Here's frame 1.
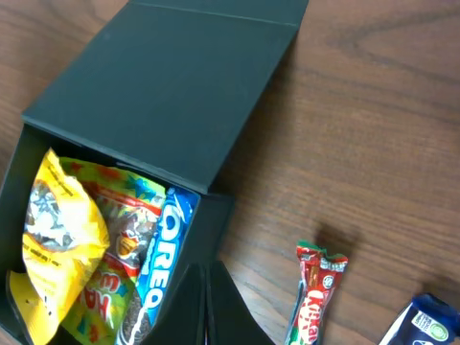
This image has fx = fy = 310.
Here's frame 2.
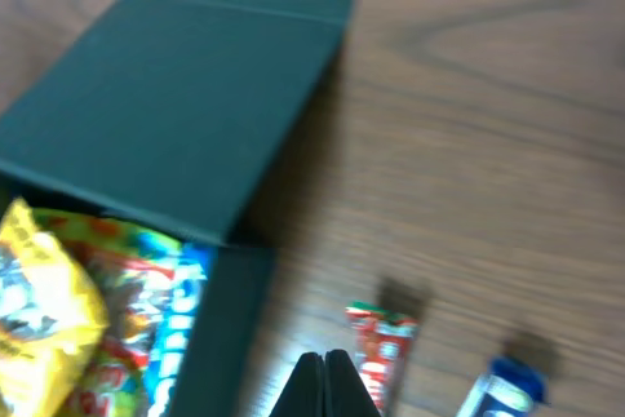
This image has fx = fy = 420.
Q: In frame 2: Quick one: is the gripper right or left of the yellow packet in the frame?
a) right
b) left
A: a
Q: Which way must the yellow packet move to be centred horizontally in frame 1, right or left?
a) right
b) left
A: a
